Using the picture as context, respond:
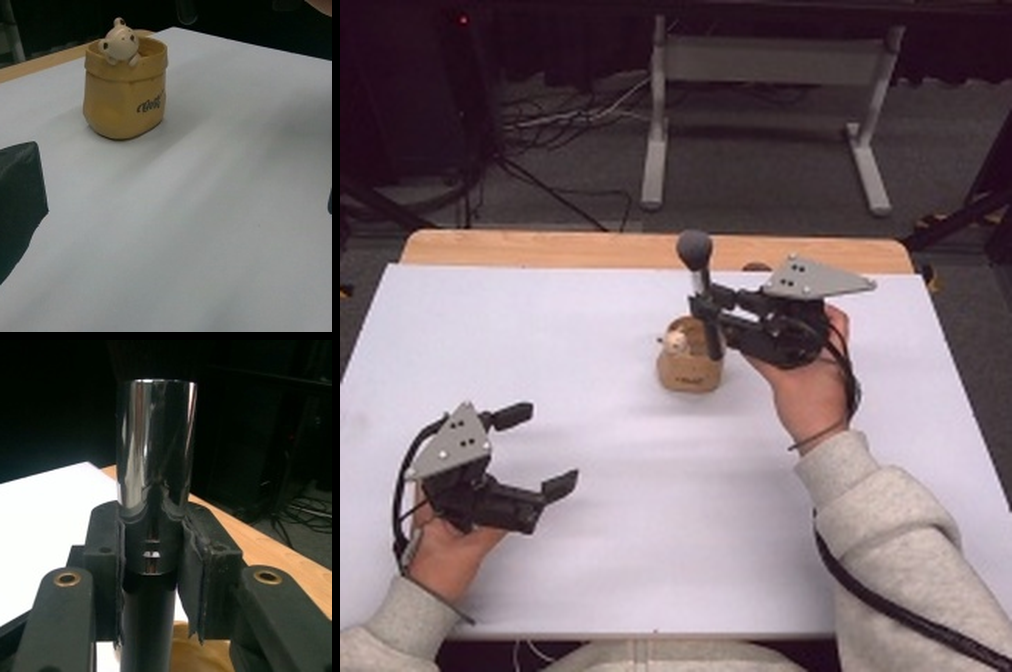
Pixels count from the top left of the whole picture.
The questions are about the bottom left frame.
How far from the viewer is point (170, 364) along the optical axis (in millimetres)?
75

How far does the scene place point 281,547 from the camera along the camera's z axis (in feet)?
1.476

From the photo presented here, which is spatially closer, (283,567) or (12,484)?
(283,567)

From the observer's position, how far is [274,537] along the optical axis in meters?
1.642

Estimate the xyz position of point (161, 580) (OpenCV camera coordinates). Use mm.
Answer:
(-2, 21, 91)

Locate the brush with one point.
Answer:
(154, 508)

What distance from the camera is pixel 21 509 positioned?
44.0 centimetres

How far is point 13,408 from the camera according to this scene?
0.654 meters

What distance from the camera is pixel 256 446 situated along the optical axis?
61.10 inches

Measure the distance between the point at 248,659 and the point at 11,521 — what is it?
0.415 m

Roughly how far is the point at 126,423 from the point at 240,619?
0.177 feet

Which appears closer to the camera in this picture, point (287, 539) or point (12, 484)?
point (12, 484)

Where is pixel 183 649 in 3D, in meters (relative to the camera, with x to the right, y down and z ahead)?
(0.010, 0.092, 0.207)

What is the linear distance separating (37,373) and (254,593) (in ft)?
2.435

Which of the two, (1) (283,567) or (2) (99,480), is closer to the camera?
(1) (283,567)

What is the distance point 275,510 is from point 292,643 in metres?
1.726

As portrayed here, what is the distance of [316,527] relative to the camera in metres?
1.772

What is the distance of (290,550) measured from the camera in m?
0.445
